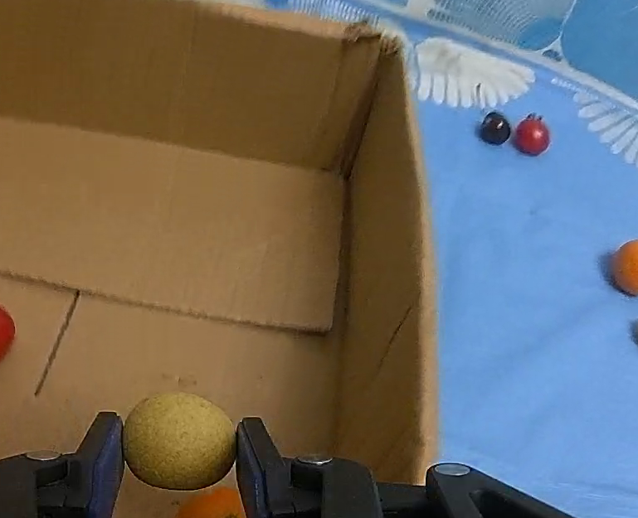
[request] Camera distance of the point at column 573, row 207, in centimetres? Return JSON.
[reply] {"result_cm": 47.6}
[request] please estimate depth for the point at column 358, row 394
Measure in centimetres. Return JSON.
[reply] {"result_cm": 24.2}
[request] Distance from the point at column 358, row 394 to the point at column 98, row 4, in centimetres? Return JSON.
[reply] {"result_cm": 25.7}
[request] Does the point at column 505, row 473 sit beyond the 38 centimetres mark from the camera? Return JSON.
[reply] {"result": false}
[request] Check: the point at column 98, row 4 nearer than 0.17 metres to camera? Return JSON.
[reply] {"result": false}
